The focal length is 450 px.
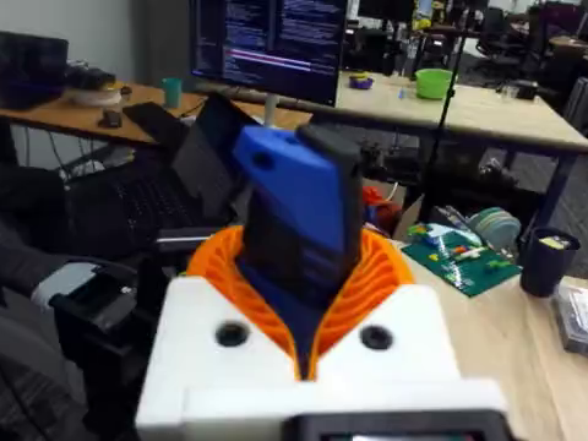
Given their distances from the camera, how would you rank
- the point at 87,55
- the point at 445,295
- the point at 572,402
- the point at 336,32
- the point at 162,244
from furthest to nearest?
1. the point at 87,55
2. the point at 336,32
3. the point at 445,295
4. the point at 572,402
5. the point at 162,244

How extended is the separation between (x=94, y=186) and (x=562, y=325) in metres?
0.932

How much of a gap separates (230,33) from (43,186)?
930 millimetres

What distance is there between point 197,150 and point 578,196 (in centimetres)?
325.0

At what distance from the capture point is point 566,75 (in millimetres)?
4683

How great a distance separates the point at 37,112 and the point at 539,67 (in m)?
4.941

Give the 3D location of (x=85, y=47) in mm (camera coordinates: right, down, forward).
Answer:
(-1172, -974, 2485)

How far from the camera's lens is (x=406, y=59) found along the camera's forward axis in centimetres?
367.0

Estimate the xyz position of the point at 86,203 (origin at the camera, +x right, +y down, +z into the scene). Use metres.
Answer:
(-0.427, -0.034, 0.917)

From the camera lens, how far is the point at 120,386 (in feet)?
1.185

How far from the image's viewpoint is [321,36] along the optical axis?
1308 millimetres

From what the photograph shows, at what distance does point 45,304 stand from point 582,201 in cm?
367.8

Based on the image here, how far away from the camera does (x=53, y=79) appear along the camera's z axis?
1.772 metres

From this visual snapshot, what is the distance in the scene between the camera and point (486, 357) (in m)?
0.637

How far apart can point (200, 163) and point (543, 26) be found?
528.0cm

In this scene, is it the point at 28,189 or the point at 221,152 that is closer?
the point at 221,152

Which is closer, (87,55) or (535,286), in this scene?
(535,286)

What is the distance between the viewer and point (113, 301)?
1.213ft

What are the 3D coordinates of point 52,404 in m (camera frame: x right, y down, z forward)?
(-0.798, 0.609, 1.476)

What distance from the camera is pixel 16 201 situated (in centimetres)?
162.9

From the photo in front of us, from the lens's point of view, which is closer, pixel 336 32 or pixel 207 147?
pixel 207 147

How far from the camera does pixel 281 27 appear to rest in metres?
1.350

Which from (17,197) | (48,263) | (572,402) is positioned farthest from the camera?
(17,197)
